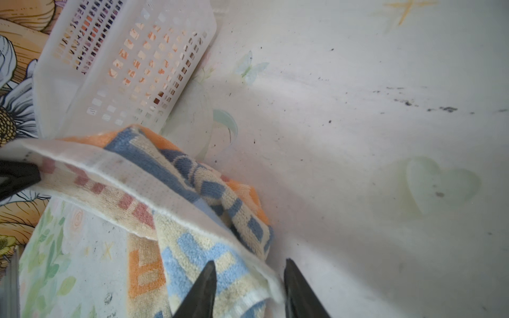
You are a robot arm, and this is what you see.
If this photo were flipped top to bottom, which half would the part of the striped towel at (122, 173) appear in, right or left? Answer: left
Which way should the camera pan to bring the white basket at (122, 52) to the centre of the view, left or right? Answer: left
